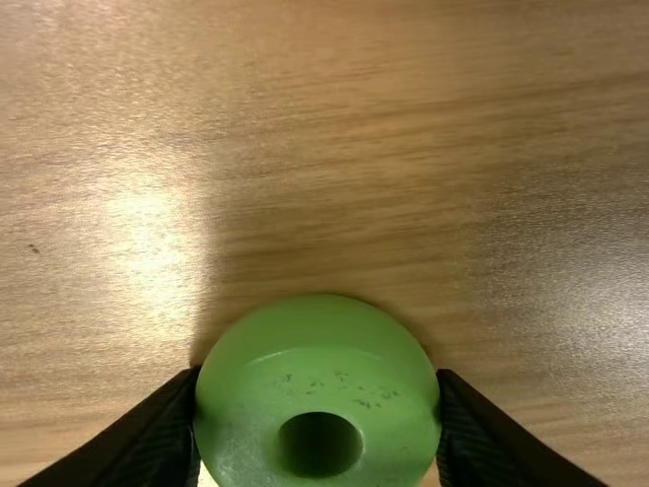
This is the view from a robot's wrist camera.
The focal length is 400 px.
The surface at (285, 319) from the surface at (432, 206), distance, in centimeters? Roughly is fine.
4
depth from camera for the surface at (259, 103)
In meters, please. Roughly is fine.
0.08
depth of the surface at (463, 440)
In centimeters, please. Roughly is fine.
7
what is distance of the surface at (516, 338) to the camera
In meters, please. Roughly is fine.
0.09
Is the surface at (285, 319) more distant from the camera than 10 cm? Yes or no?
no
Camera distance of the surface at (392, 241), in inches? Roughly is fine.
3
